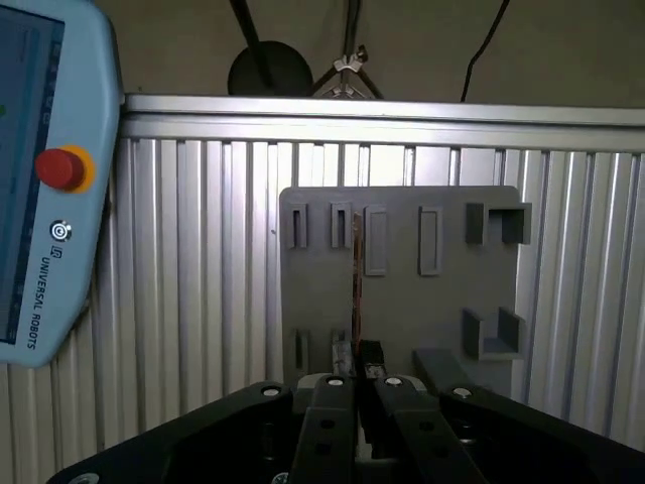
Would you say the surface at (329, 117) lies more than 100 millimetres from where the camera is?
yes

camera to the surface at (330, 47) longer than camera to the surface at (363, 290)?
yes

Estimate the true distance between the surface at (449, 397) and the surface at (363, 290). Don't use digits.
two hundred thirty-two millimetres

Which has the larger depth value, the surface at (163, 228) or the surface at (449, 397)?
the surface at (163, 228)

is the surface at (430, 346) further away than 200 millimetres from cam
yes

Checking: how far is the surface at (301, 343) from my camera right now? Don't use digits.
three hundred thirty-nine millimetres

